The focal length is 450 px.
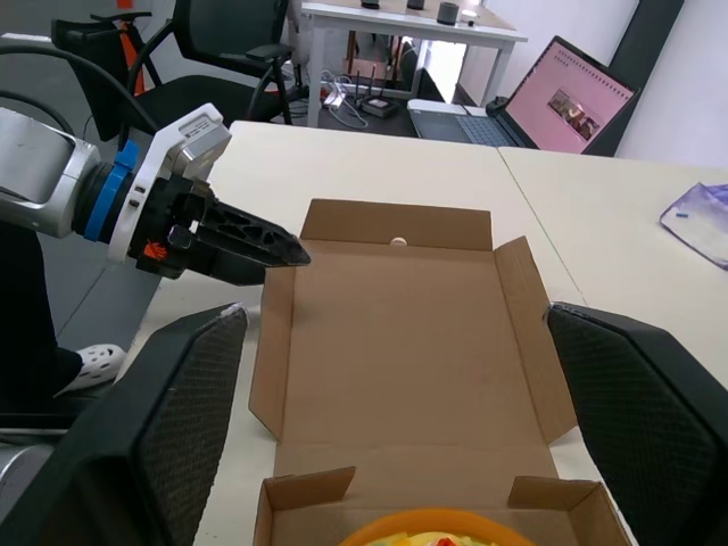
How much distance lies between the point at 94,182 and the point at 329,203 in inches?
7.22

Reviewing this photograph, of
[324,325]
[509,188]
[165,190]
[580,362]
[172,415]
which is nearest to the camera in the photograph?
[172,415]

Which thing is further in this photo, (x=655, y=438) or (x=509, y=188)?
(x=509, y=188)

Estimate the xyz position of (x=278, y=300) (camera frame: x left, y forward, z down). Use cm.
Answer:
(6.3, 33.4, 1.9)

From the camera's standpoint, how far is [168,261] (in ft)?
0.950

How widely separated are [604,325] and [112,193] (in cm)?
28.0

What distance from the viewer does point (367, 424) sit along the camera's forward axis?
0.296 meters

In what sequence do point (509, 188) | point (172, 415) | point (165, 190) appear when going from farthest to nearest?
point (509, 188) > point (165, 190) > point (172, 415)

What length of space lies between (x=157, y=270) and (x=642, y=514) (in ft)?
0.946

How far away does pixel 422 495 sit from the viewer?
266 mm

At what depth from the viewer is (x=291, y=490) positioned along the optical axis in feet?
0.770

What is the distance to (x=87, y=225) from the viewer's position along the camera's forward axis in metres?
0.271

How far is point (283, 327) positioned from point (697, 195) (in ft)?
1.700

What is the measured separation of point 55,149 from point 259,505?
23.3cm

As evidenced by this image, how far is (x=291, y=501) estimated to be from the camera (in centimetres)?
24.2

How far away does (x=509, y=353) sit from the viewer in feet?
1.168

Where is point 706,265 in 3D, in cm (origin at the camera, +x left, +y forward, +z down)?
(-40.4, 51.5, -1.1)

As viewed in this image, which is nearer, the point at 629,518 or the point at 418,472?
the point at 629,518

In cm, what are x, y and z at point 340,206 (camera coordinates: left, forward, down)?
(2.0, 40.0, -6.1)

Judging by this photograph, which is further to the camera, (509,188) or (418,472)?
(509,188)

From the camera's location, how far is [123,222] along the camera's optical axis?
26.6cm

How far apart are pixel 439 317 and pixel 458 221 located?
0.096 m

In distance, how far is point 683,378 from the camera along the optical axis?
0.215ft
